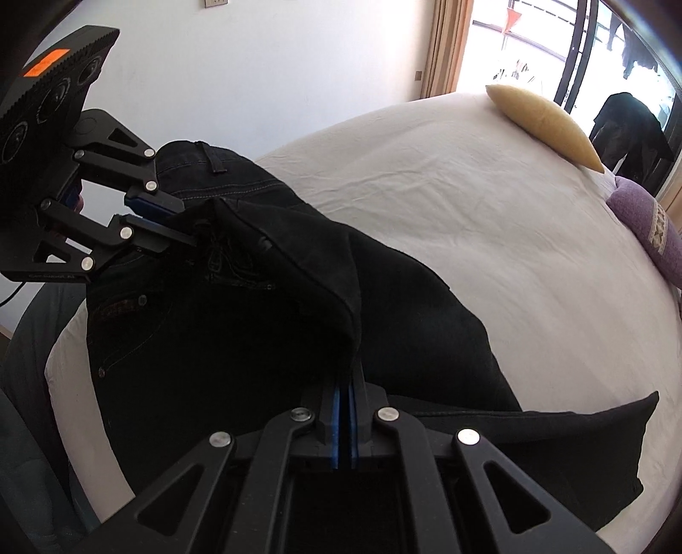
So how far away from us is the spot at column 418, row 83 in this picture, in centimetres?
around 157.4 centimetres
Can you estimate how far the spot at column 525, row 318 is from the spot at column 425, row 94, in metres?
around 2.326 metres
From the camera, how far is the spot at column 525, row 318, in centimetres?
around 21.7 centimetres
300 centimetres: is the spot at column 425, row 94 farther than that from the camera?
no
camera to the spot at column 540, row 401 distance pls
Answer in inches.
around 6.9 inches
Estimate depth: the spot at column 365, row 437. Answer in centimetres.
around 6.9 centimetres
